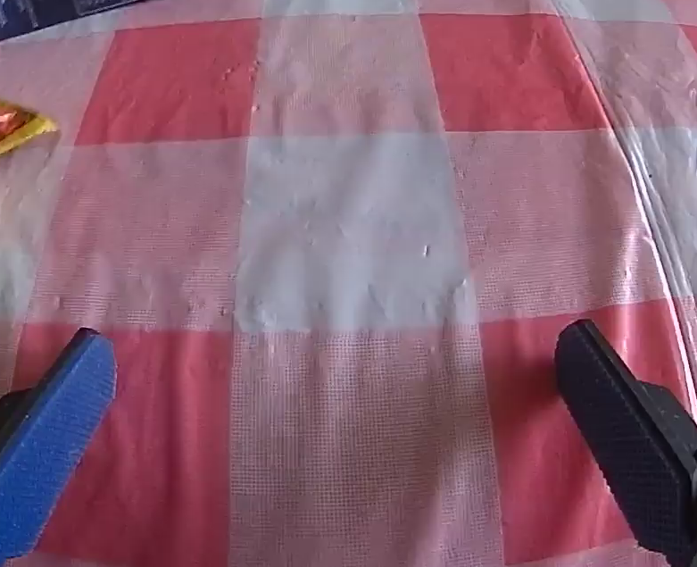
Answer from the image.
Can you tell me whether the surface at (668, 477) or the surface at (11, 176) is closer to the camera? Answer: the surface at (668, 477)
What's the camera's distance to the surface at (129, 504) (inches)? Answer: 4.2 inches
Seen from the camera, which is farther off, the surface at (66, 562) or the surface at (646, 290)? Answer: the surface at (646, 290)
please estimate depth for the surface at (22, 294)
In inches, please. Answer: 4.9 inches
